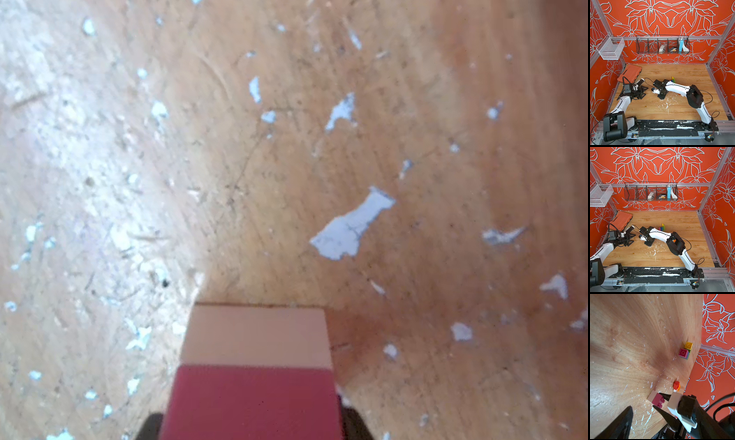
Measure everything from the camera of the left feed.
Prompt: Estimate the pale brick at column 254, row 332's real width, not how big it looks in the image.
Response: 1.2 cm

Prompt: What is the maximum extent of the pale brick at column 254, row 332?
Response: 2.9 cm

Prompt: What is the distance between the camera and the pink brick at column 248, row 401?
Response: 8.4 cm

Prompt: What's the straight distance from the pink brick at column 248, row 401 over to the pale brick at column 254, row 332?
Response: 1.5 cm

